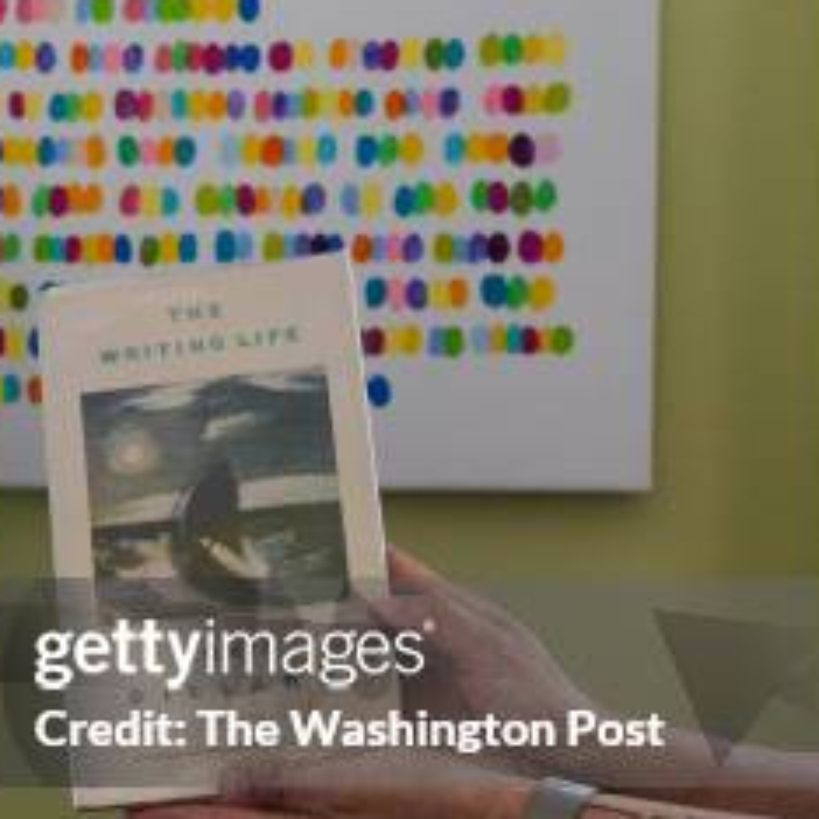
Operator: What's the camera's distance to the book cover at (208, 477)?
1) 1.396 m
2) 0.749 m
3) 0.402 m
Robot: 1)
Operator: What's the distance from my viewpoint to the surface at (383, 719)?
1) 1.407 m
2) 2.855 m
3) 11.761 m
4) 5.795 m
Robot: 1)
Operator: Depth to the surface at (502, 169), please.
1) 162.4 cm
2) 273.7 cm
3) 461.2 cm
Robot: 1)
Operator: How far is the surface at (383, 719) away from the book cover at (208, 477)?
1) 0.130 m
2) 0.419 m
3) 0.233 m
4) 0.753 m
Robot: 1)
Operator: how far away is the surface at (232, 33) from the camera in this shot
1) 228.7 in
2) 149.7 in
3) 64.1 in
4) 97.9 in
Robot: 3)
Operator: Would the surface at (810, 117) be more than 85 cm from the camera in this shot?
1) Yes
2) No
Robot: 1)
